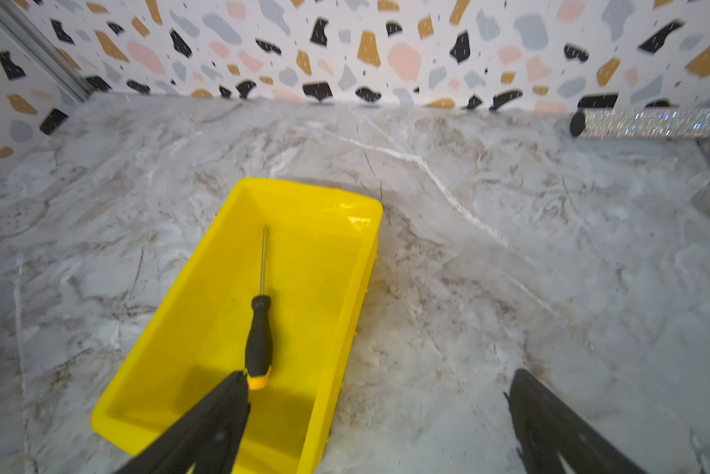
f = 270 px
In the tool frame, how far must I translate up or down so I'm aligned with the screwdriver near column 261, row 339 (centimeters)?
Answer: down by 12.9
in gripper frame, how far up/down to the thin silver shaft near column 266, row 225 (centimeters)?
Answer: down by 7.0
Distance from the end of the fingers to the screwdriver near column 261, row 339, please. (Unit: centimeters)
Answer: 22.3
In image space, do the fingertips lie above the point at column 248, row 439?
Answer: yes
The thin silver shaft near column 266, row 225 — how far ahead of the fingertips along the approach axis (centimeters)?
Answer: 26.4
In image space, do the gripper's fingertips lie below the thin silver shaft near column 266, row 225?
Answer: yes
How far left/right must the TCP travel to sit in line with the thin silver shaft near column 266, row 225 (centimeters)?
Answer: left by 14.7
